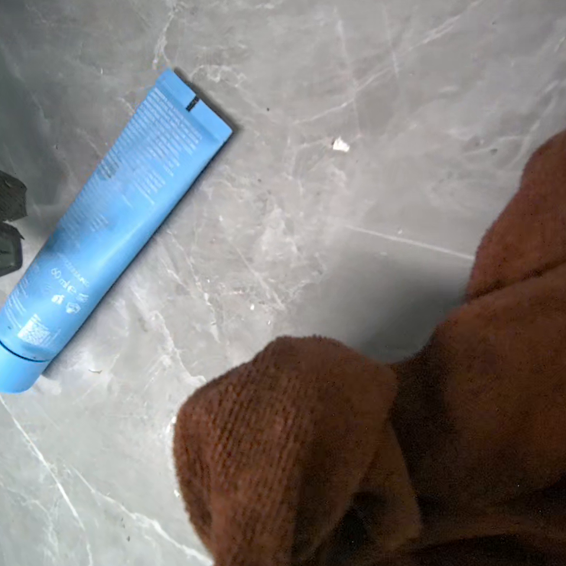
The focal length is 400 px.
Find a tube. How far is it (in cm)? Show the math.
Location: (173, 136)
Edges: (63, 216), (127, 266)
Span in the image = √((127 − 63)² + (266 − 216)²) = 81 px
Real span ≈ 3.4 cm
Depth = focal length × real span / span in the image = 400 × 3.4 / 81 = 16.8 cm
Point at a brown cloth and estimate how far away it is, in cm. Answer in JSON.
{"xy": [556, 474], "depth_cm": 9.2}
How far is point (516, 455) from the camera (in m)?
0.093
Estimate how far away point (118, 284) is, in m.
0.181
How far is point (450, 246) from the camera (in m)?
0.120
